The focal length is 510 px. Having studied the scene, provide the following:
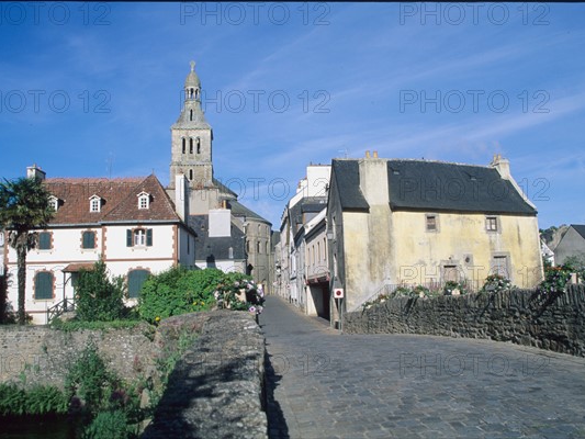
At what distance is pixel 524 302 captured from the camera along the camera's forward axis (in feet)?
42.7

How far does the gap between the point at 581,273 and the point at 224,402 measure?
1031 cm

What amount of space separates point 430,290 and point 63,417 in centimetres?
1713

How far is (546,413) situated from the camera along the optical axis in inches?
281

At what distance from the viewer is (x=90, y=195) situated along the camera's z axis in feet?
113

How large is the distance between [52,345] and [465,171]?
25.6m

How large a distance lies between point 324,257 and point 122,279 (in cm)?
1333

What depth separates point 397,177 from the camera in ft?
98.8

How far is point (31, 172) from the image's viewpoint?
117ft

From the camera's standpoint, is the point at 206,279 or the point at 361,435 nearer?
the point at 361,435

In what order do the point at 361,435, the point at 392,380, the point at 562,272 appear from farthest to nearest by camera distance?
the point at 562,272 → the point at 392,380 → the point at 361,435

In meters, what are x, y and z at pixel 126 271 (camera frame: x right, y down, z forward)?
(-10.21, 3.21, 31.21)

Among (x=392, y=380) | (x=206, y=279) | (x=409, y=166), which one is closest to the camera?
(x=392, y=380)

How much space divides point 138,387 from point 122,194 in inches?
644

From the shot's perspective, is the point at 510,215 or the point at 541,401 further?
the point at 510,215

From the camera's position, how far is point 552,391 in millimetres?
8229

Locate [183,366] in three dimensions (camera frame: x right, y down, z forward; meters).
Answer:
(-1.32, 1.78, 6.16)

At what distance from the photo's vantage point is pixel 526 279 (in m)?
29.9

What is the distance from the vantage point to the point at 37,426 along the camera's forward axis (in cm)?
2143

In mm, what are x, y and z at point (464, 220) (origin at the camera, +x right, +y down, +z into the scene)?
(9819, 32, 29050)

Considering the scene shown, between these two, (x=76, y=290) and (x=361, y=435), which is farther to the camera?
(x=76, y=290)

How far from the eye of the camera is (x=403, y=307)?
20137mm

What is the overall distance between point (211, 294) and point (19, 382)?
12163mm
